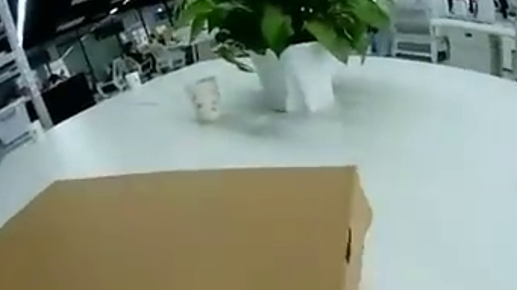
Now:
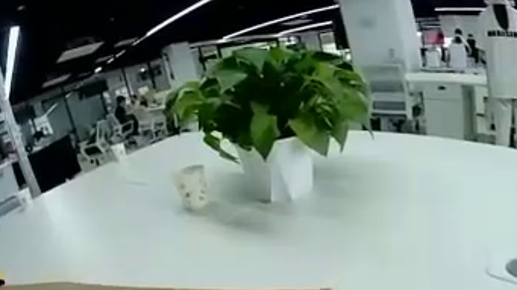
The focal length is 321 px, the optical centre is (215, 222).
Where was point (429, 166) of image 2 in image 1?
[455, 91]
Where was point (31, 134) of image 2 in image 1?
[46, 78]
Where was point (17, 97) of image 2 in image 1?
[30, 43]
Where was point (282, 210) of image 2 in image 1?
[300, 119]
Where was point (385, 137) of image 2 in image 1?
[410, 63]
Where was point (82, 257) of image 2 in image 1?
[88, 172]
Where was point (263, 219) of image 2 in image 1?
[279, 127]
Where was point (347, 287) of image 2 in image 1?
[370, 189]
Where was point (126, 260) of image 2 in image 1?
[132, 170]
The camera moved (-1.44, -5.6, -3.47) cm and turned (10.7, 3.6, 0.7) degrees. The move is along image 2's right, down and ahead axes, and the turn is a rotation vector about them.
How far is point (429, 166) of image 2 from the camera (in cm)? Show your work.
Match in image 1: (455, 91)
Lens distortion: too large to triangulate
Depth by eye: about 60.8 cm
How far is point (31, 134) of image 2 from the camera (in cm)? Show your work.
Match in image 1: (46, 78)
Lens distortion: too large to triangulate
Depth by eye: about 531.3 cm
